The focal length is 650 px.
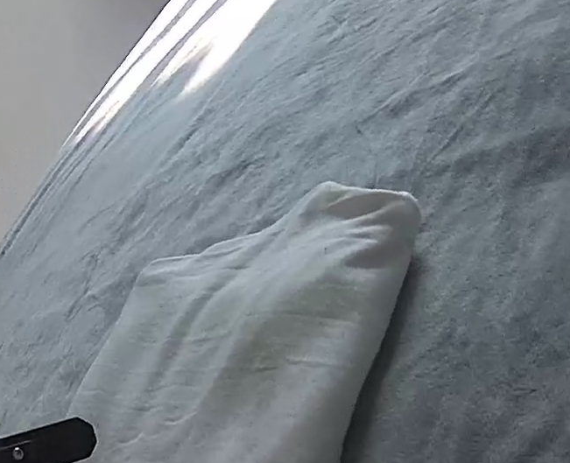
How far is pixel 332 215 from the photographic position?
0.26 m

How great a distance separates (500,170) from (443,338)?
7.4cm

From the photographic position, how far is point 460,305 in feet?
0.69

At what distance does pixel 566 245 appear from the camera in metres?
0.19

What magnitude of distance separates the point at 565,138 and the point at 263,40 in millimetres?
416

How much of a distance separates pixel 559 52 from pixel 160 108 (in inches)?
22.06

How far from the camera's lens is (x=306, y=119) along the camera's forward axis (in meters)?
0.41

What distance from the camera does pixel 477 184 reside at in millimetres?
243

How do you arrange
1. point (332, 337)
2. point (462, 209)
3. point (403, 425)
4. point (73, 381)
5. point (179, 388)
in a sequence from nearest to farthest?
point (403, 425) < point (332, 337) < point (462, 209) < point (179, 388) < point (73, 381)

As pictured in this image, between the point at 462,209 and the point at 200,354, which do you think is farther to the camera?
the point at 200,354

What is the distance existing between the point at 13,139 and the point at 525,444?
185.6cm

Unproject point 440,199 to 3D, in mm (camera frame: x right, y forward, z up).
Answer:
(61, 252, 13)

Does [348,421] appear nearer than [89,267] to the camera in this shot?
Yes

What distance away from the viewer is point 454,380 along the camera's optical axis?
7.49 inches

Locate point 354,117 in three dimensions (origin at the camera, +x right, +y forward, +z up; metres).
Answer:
(0.037, 0.360, 0.064)

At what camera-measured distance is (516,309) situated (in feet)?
0.62

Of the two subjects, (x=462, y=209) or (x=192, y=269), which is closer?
(x=462, y=209)

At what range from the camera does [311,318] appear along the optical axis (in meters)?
0.22

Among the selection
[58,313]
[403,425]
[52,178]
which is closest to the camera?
[403,425]

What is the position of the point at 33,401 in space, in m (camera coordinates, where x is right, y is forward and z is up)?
(-0.200, 0.475, -0.126)

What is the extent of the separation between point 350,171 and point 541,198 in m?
0.12

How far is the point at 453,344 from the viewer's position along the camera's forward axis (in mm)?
200

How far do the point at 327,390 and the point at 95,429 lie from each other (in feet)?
0.49
